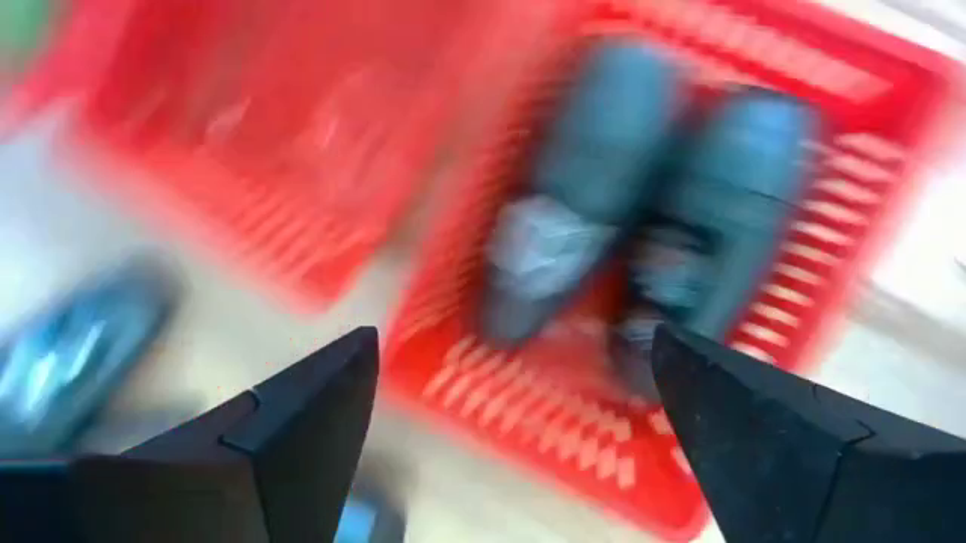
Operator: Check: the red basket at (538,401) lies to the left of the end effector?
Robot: No
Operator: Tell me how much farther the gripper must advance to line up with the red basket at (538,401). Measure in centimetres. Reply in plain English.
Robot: The forward distance from the fingertips along the gripper's pointing direction to the red basket at (538,401) is 5.5 centimetres.
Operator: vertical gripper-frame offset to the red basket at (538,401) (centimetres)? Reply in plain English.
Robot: On the wrist cam picture, the red basket at (538,401) is away from where the fingers aim, vertically, by 5.2 centimetres down.
